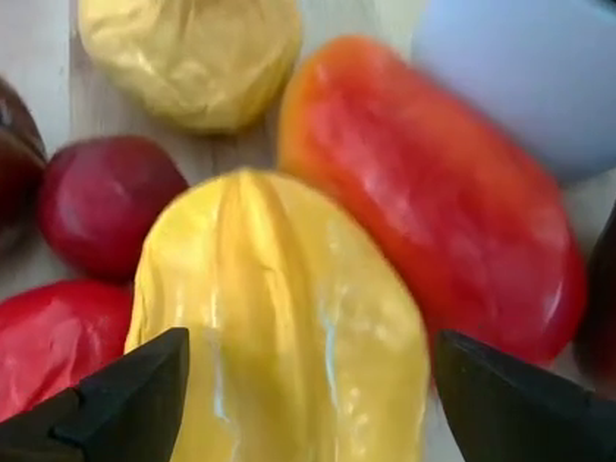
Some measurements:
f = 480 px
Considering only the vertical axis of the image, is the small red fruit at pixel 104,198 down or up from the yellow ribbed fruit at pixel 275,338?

Up.

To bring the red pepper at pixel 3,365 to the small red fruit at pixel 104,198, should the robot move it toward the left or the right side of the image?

Right.

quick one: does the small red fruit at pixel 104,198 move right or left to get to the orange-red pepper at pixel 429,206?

Right.

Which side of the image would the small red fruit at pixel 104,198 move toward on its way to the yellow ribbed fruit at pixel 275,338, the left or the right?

Right.

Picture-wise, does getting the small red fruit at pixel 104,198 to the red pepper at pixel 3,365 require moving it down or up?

Down.

